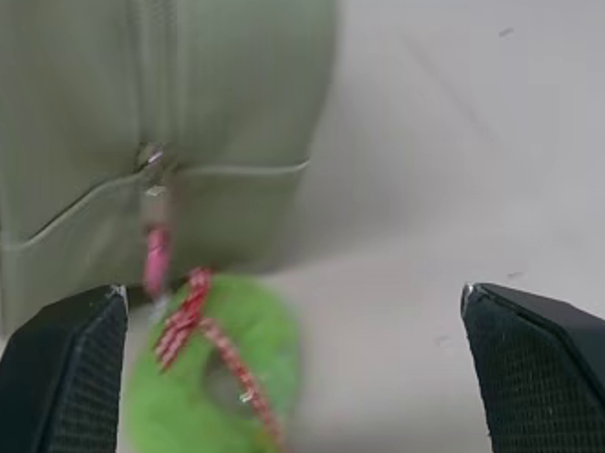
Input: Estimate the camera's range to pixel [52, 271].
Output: I'd say 8 in.
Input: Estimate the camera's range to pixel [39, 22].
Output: I'd say 6 in.
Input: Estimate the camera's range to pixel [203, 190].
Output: I'd say 8 in.
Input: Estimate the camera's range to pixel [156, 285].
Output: I'd say 8 in.
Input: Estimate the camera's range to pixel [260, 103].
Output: I'd say 7 in.
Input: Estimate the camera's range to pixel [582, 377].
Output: I'd say 3 in.
